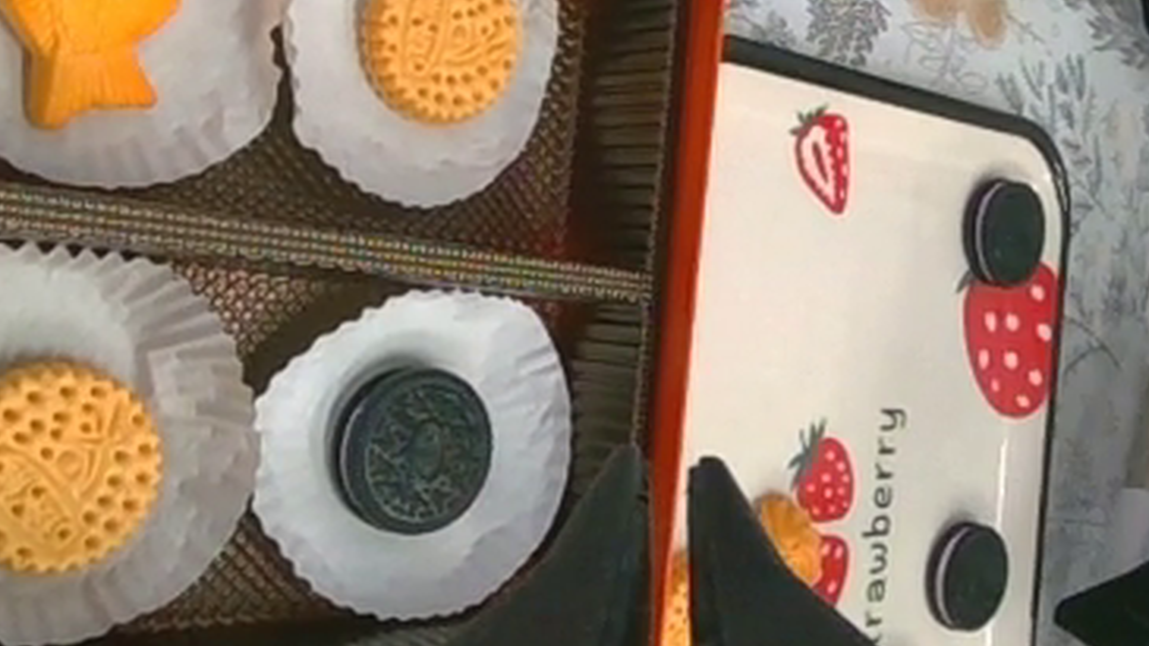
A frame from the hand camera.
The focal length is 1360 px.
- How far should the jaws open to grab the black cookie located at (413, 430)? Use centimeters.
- 4.5 cm.
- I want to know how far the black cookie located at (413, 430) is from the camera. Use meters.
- 0.370 m.
